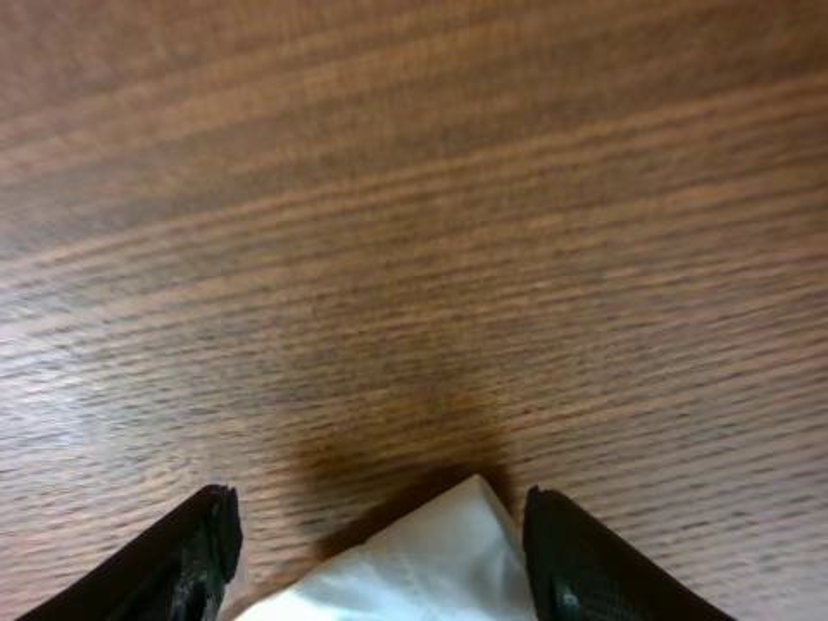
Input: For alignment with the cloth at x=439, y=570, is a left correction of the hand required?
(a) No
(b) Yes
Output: a
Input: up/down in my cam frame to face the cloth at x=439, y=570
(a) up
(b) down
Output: b
